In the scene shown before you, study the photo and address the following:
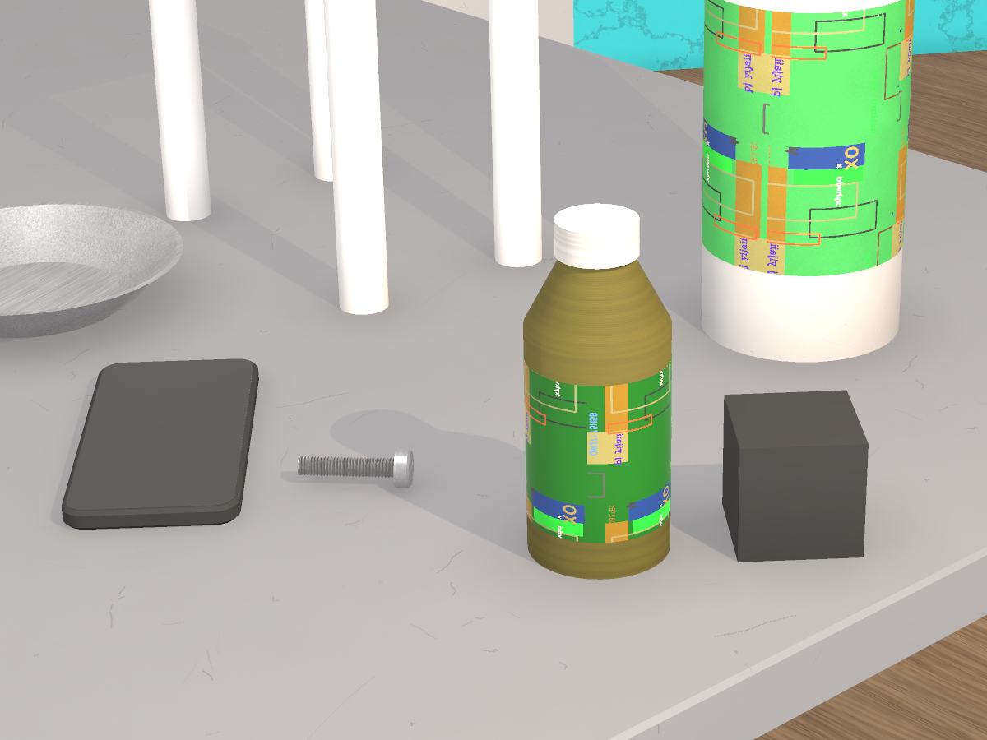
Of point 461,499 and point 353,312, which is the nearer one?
point 461,499

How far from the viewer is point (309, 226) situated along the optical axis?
1222 mm

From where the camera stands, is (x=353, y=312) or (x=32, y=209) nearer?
(x=353, y=312)

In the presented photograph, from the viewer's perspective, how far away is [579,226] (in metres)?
0.852

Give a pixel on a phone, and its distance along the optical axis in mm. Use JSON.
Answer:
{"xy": [164, 446], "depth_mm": 978}

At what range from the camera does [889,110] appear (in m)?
1.024

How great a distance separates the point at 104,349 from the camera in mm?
1088

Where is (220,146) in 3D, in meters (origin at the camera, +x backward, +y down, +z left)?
(-1.336, -0.122, 0.148)

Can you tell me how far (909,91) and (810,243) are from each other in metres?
0.077

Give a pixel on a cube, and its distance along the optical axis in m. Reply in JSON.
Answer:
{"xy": [794, 476], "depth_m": 0.883}

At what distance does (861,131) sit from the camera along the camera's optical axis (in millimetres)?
1019

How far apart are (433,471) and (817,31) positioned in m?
0.238

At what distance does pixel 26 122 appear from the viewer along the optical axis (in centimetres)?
138.2

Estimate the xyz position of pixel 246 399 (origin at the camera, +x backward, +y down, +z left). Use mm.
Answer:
(-1017, 12, 102)

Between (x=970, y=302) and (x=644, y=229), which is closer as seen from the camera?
(x=970, y=302)

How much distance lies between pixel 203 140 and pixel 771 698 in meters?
0.506

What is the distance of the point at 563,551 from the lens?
34.93 inches

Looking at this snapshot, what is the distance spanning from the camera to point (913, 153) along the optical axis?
130.0 cm

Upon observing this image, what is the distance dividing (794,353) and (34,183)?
1.465 ft
